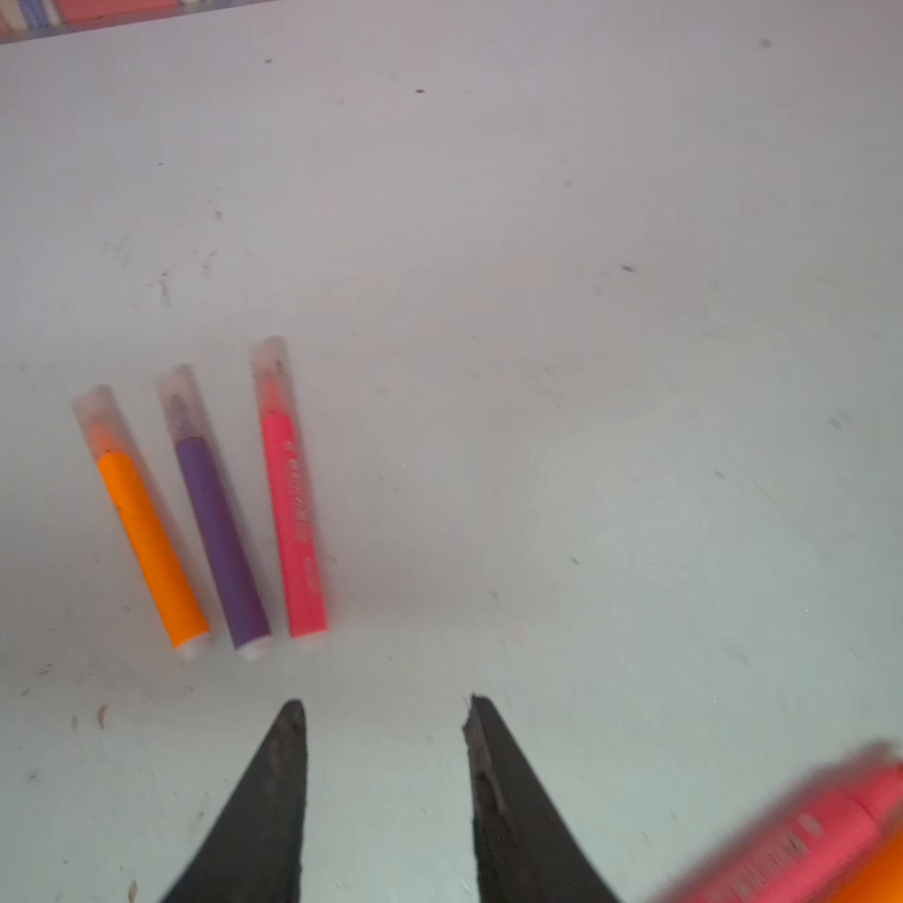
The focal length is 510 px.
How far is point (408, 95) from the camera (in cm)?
30.1
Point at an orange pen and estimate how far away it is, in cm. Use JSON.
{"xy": [97, 411], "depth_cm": 25.0}
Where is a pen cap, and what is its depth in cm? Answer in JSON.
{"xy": [177, 384], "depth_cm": 25.8}
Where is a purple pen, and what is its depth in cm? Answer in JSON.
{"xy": [232, 575], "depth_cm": 21.7}
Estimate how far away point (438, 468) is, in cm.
23.0
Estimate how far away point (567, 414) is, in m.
0.231
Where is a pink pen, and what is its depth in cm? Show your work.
Location: (287, 475)
Edges: (268, 339), (311, 636)
Size in the image = sqrt((311 - 268)**2 + (636 - 339)**2) = 300 px
Actual size ~ 13.5 cm
Distance = focal length * actual size / size in the image = 510 * 13.5 / 300 = 22.9 cm
